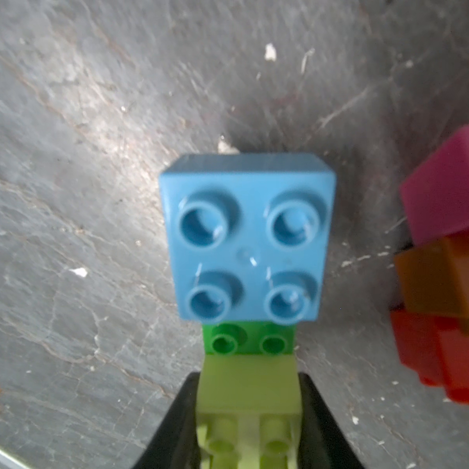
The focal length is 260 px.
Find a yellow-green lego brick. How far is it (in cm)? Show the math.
Position in the image: (249, 388)
Edge pixels: (196, 411), (301, 411)
Span in the image = 301 − 196 = 105 px
Physical span ≈ 3.0 cm
Distance from the camera = focal length × physical span / span in the image = 260 × 3.0 / 105 = 7.4 cm
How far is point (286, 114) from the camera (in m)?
0.07
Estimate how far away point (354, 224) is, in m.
0.09
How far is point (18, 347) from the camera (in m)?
0.11
